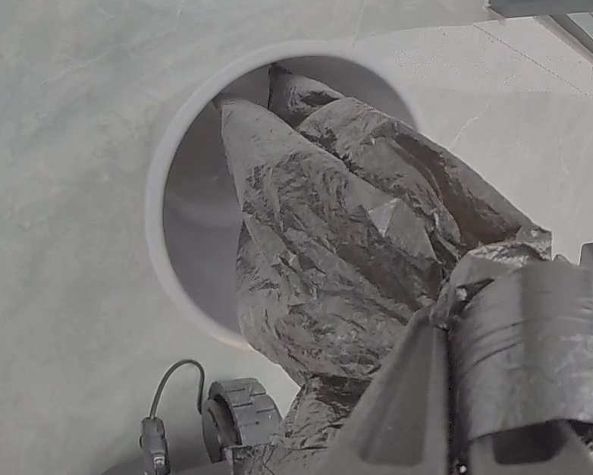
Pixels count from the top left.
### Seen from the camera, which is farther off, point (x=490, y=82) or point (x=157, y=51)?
point (x=490, y=82)

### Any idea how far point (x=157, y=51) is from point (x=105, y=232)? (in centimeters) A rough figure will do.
20 centimetres

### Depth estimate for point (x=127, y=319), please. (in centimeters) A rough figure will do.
51 centimetres

